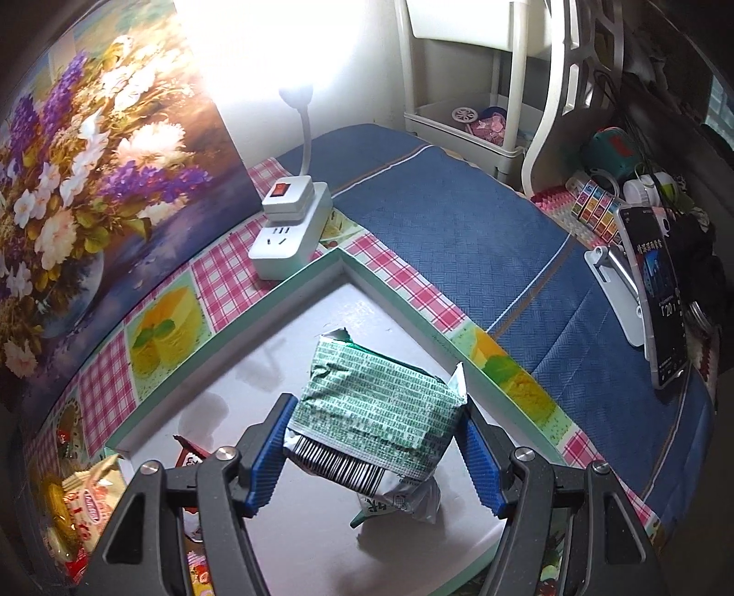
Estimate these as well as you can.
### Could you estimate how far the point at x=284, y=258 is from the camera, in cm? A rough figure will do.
23 centimetres.

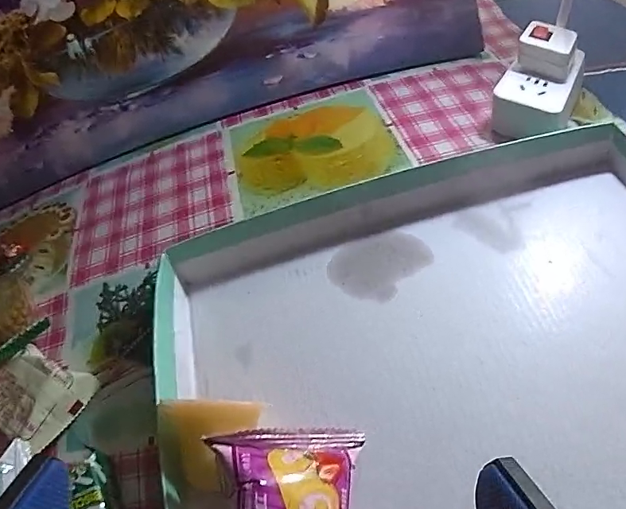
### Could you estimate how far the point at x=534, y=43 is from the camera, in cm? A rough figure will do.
30 centimetres.

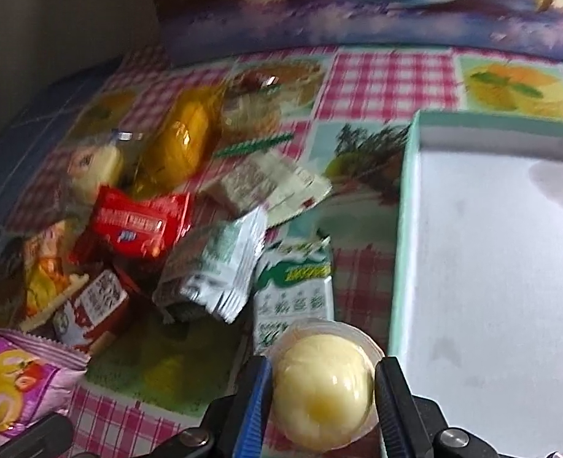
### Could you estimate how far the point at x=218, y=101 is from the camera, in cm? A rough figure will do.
32 centimetres.

